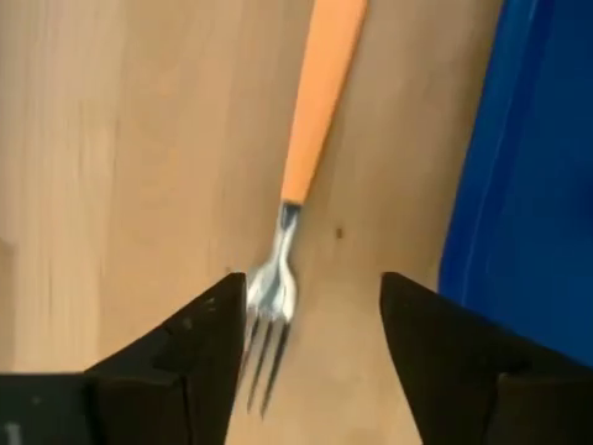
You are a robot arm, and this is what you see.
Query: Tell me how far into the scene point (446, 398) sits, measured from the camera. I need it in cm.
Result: Roughly 7.6 cm.
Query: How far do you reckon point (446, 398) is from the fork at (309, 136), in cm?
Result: I'd say 11.2 cm.
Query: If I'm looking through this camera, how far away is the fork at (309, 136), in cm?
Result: It's about 16.2 cm away.
